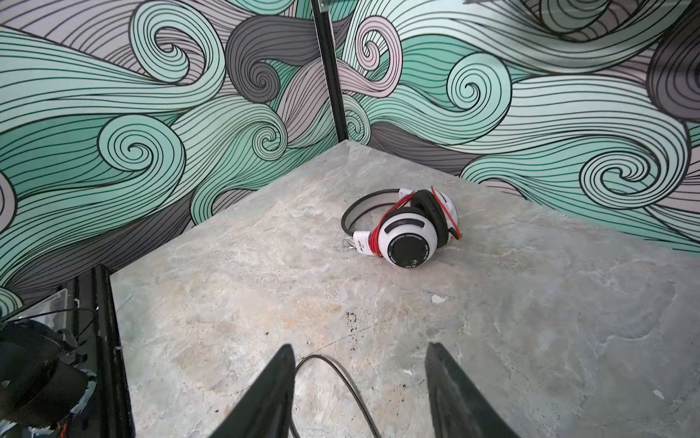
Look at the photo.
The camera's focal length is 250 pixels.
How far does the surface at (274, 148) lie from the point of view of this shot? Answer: 75.8 cm.
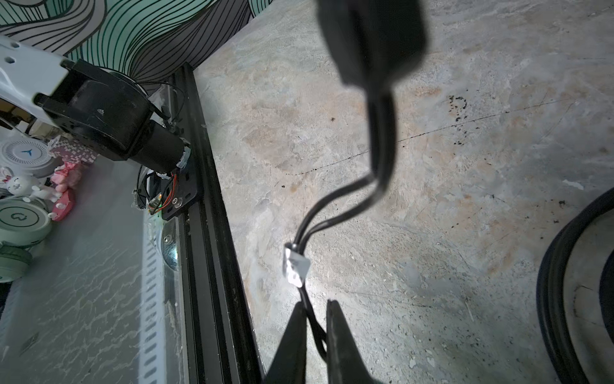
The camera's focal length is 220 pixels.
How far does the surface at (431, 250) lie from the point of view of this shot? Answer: 17.8 cm.
